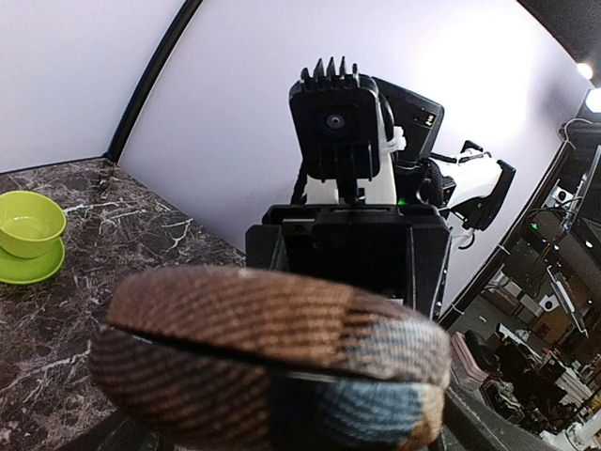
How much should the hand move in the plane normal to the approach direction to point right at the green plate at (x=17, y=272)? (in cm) left 35.0cm, down 8.7cm
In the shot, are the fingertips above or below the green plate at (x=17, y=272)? below
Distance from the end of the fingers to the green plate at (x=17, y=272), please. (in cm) 40.6cm
